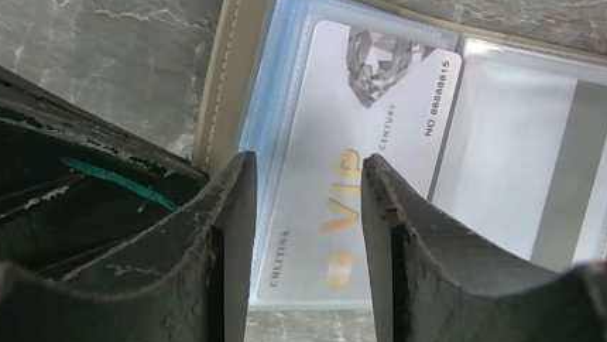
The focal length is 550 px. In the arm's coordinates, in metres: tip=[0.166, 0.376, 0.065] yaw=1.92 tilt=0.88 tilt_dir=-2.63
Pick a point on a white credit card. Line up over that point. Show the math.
White credit card: at (376, 93)
Where the gripper would land: (316, 161)
Offset right in the picture ≈ 0.017 m
Offset up in the picture ≈ 0.019 m
Picture right, in the arm's axes = (cos(yaw), sin(yaw)) = (cos(1.92), sin(1.92)) = (-0.342, 0.940)
Picture up, in the arm's axes = (-sin(yaw), cos(yaw)) = (-0.940, -0.342)
Move = offset right · picture right + offset up · picture up = 0.017 · (-0.342, 0.940) + 0.019 · (-0.940, -0.342) = (-0.024, 0.009) m
Goal = tip + move = (0.166, 0.376) + (-0.024, 0.009) = (0.142, 0.385) m
Length of the move = √((-0.024)² + 0.009²) = 0.026 m
Lined up already (within 0.02 m)? 0.026 ≥ 0.02, so no
